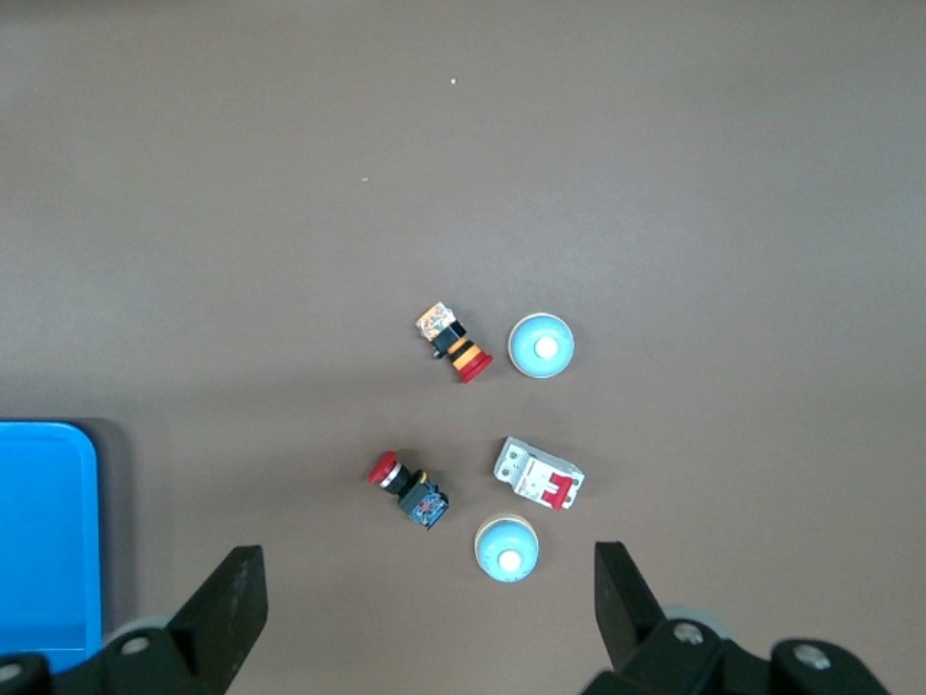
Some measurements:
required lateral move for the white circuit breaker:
Right
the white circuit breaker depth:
50.2 cm
